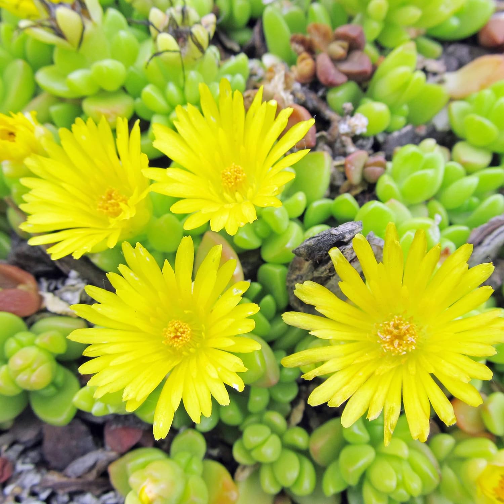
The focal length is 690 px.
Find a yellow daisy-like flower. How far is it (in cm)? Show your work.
Pixel: (168, 333)
Edges: (88, 383), (248, 285)
Span in the image = √((248 - 88)² + (383 - 285)²) = 188 px
Actual span ≈ 2.8 cm
Distance = focal length × actual span / span in the image = 690 × 2.8 / 188 = 10.3 cm
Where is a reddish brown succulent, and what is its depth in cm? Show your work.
Pixel: (331, 55)
Edges: (293, 50), (369, 58)
Span in the image = √((369 - 293)² + (58 - 50)²) = 76 px
Actual span ≈ 1.5 cm
Distance = focal length × actual span / span in the image = 690 × 1.5 / 76 = 13.6 cm
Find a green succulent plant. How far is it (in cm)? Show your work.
Pixel: (400, 93)
Edges: (371, 134), (416, 49)
Span in the image = √((416 - 371)² + (134 - 49)²) = 96 px
Actual span ≈ 1.8 cm
Distance = focal length × actual span / span in the image = 690 × 1.8 / 96 = 12.9 cm
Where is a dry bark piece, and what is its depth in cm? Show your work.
Pixel: (321, 261)
Edges: (288, 291), (362, 229)
Span in the image = √((362 - 288)² + (291 - 229)²) = 97 px
Actual span ≈ 1.5 cm
Distance = focal length × actual span / span in the image = 690 × 1.5 / 97 = 10.7 cm
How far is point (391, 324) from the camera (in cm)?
10.9
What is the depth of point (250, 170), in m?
0.12
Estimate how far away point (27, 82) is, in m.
0.13
